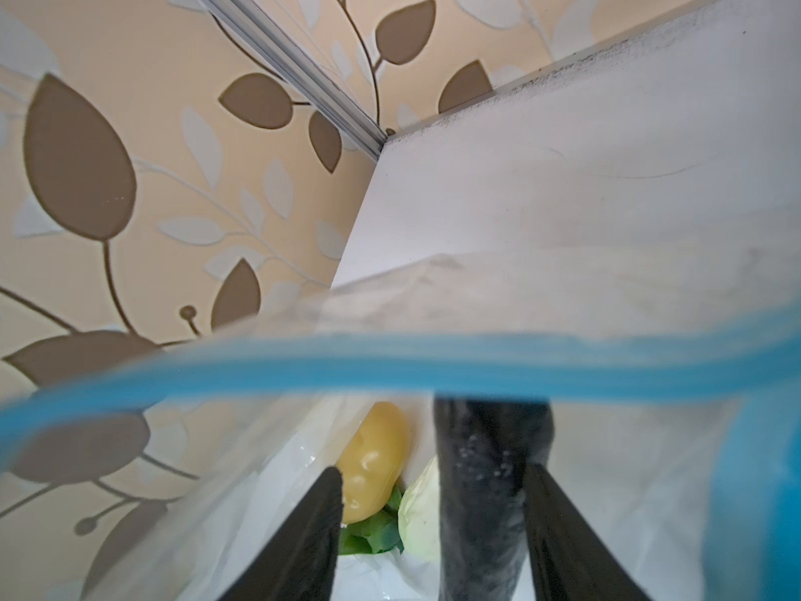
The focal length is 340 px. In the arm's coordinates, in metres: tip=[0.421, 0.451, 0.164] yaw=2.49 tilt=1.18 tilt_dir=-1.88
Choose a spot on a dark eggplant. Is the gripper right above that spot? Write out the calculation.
Dark eggplant: pixel (496, 437)
Where the gripper would land: (450, 488)
Error right in the picture: about 0.020 m
Error up in the picture: about 0.010 m
Picture right, in the arm's axes = (cos(yaw), sin(yaw)) = (cos(2.49), sin(2.49)) = (-0.795, 0.606)
Picture up, in the arm's axes = (-sin(yaw), cos(yaw)) = (-0.606, -0.795)
Move = error right * picture right + error up * picture up = 0.020 * (-0.795, 0.606) + 0.010 * (-0.606, -0.795) = (-0.022, 0.004) m
Target = tip + move = (0.421, 0.451) + (-0.022, 0.004) = (0.399, 0.455) m
Length of the move = sqrt((-0.022)^2 + 0.004^2) = 0.022 m
Lined up (within 0.02 m)? 0.022 >= 0.02, so no
